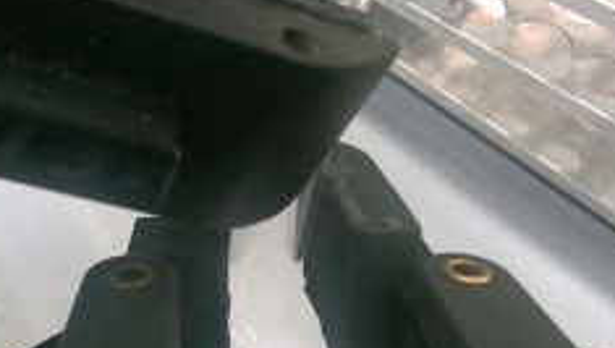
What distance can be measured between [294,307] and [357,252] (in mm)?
106

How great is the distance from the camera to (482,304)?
0.07 meters

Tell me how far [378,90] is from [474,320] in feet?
0.59

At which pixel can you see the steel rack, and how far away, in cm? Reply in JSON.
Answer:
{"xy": [590, 51], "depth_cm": 18.3}

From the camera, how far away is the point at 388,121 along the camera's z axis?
22.8 centimetres

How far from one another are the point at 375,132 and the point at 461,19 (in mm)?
50

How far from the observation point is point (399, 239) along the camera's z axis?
78 mm

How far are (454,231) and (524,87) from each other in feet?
0.17

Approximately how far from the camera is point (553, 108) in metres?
0.19

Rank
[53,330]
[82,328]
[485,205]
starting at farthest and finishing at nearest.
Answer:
[485,205], [53,330], [82,328]

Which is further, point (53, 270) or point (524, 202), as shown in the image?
point (524, 202)

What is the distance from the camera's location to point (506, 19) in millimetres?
196

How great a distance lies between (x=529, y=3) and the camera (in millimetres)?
190

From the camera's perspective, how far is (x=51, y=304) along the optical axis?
0.17 metres

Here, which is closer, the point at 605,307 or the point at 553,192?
the point at 605,307

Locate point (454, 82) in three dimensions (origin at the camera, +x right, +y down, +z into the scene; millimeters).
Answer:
(52, -33, 215)

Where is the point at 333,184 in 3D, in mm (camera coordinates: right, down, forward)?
(4, 2, 88)

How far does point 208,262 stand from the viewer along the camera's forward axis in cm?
7.9
